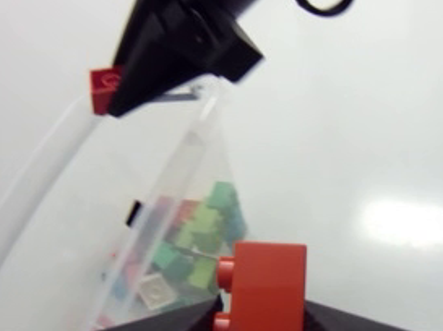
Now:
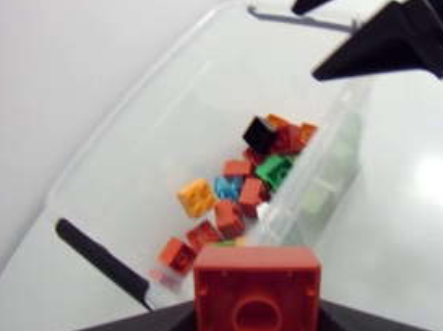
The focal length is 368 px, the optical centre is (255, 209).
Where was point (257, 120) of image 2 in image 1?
[137, 204]
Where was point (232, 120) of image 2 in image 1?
[114, 208]
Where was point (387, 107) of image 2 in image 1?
[273, 164]
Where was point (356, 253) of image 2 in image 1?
hidden
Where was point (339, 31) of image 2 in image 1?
[185, 101]
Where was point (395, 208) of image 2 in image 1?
hidden
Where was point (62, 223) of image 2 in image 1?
out of view
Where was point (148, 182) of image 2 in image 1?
[35, 285]
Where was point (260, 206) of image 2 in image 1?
[147, 293]
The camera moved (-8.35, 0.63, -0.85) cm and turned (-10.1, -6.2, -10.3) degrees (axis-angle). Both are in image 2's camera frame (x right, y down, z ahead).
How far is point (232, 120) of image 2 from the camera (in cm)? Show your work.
Same point in image 1: (114, 208)
Lens distortion: too large to triangulate
Depth by eye ≈ 41.5 cm
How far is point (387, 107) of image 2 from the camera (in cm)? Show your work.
Same point in image 1: (273, 164)
Lens distortion: too large to triangulate
Depth by eye ≈ 44.4 cm
